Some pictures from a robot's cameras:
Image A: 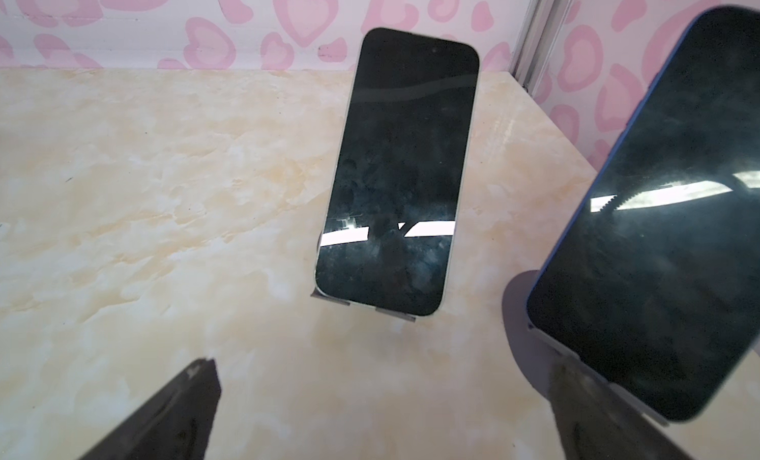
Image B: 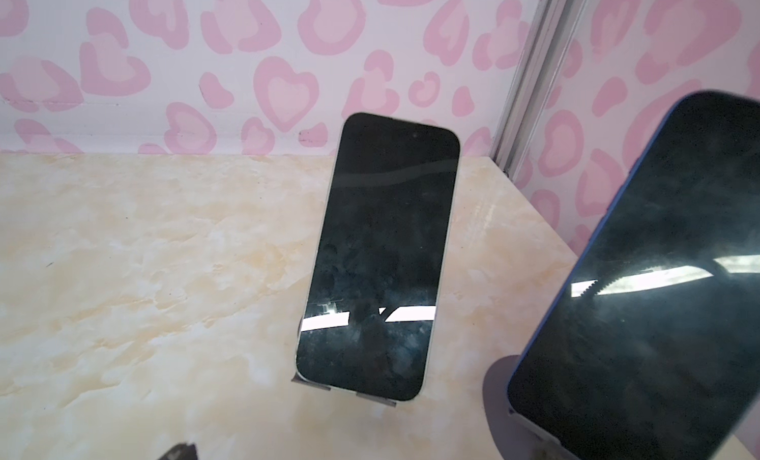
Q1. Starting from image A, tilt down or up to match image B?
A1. Up.

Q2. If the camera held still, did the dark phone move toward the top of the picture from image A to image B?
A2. No.

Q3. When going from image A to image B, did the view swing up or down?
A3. Up.

